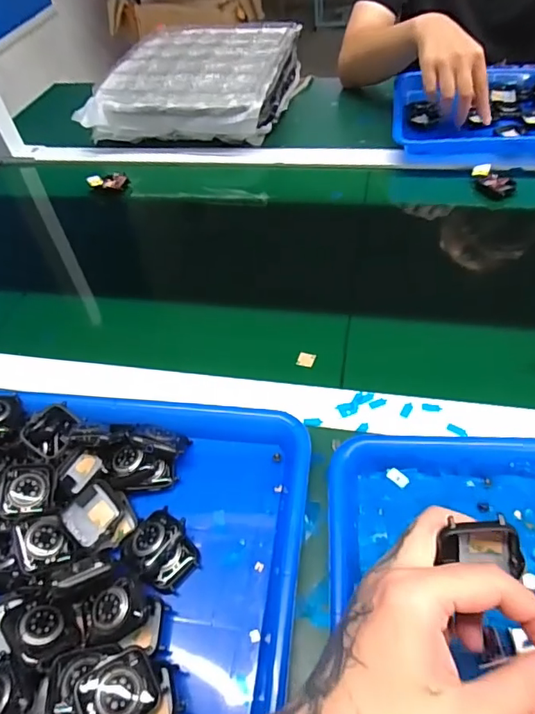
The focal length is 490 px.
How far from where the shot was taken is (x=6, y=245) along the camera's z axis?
2.735ft

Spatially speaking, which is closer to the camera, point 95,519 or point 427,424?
point 95,519

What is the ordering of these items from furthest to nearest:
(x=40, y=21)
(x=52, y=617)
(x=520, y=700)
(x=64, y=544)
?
1. (x=40, y=21)
2. (x=64, y=544)
3. (x=52, y=617)
4. (x=520, y=700)

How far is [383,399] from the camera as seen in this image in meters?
0.42

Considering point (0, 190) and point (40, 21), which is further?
point (40, 21)

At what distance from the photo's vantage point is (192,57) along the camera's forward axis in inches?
30.22

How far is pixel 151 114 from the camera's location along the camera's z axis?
2.364ft

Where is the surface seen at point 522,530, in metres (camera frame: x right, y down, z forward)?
(0.178, 0.120, 0.338)

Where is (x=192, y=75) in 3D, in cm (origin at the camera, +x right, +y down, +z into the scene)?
(-11.2, -42.0, 72.5)

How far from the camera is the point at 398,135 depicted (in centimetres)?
65.1

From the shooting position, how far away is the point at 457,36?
1.998 feet

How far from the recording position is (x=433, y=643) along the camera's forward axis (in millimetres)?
197

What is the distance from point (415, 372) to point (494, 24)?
0.71 meters

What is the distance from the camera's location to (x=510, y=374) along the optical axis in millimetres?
467

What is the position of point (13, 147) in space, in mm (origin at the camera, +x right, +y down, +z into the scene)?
(-401, -331, 768)

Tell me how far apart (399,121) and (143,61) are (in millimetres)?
421

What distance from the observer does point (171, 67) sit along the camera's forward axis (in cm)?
75.2

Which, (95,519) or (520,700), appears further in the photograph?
(95,519)

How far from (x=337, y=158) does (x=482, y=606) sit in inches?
24.72

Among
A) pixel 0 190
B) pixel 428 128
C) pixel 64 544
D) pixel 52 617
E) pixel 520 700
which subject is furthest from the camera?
pixel 0 190

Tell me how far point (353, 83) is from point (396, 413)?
66.7 centimetres

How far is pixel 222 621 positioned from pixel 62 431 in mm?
192

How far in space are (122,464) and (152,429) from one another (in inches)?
1.43
